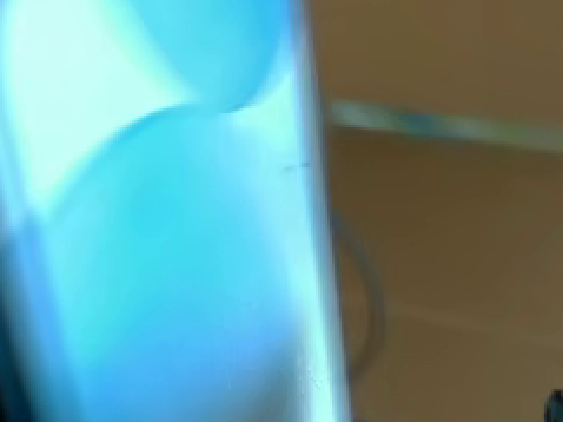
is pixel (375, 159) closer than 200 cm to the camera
Yep

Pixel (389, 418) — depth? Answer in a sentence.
The camera's distance to pixel (389, 418) comes out to 91.3 cm.

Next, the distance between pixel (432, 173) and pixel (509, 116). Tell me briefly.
Straight-line distance, pixel (432, 173) to pixel (509, 116): 11.7 cm.

